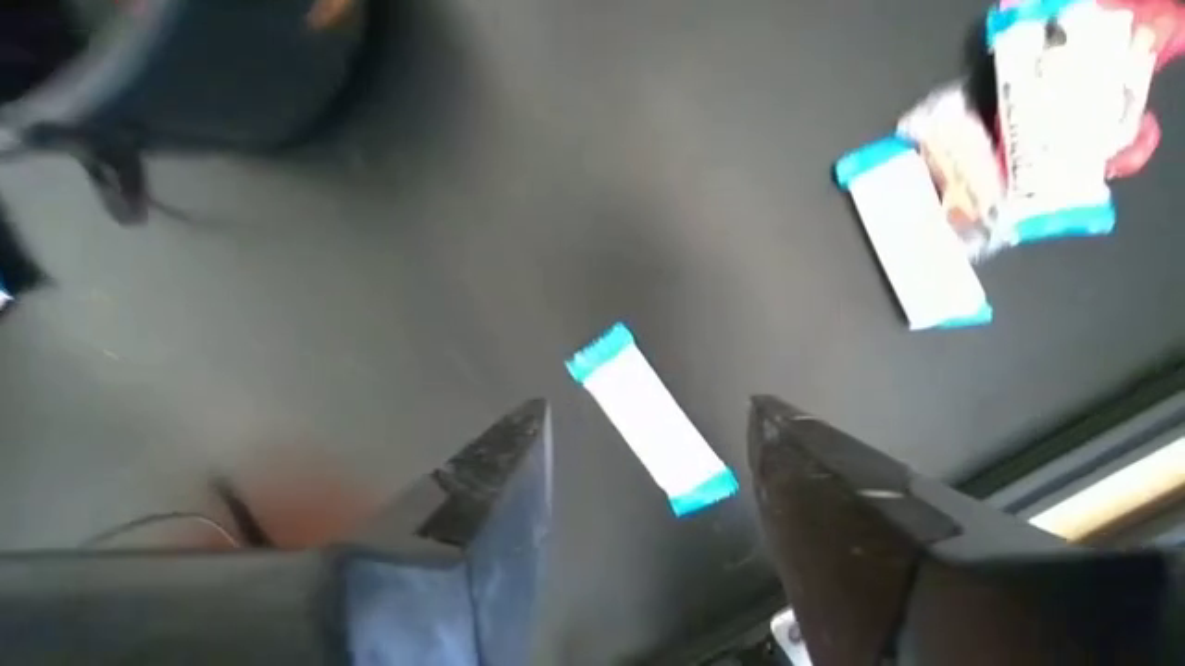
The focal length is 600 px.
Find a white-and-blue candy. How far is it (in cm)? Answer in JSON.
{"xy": [647, 444], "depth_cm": 28.6}
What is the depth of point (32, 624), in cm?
3.5
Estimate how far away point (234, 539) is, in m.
0.315
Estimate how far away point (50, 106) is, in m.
0.148
